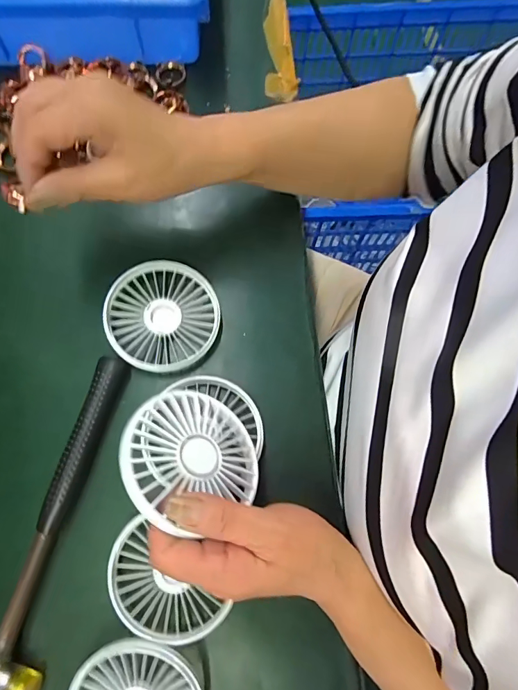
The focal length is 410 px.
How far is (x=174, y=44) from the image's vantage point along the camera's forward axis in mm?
386

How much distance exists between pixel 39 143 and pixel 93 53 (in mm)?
212

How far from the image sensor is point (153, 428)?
0.229 metres

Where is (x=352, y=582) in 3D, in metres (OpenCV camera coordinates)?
(0.053, 0.141, 0.226)

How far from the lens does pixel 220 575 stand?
7.93 inches

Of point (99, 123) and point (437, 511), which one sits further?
point (99, 123)

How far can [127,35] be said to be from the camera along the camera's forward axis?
37.3 centimetres

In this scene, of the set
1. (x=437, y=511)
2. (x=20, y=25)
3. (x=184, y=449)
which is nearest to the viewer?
(x=437, y=511)

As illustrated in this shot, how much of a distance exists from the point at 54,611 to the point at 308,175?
38.0cm

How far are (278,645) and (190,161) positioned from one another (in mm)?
336

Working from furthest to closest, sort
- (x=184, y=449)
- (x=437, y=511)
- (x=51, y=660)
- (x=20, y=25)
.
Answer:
1. (x=20, y=25)
2. (x=51, y=660)
3. (x=184, y=449)
4. (x=437, y=511)

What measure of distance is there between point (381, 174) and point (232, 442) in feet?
0.797

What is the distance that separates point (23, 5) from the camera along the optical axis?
34.5 cm

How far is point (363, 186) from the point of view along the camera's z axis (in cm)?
35.2

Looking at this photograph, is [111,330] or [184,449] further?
[111,330]

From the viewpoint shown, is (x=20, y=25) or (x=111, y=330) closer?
(x=111, y=330)

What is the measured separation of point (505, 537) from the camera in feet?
0.526

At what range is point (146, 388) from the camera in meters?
0.319

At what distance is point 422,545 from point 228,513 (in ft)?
0.321

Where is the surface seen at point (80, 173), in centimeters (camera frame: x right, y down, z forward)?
(-11.0, -9.9, 25.2)

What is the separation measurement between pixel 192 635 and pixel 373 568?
0.131 meters

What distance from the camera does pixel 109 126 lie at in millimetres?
245

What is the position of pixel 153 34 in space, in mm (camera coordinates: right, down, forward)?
(-93, -258, 374)
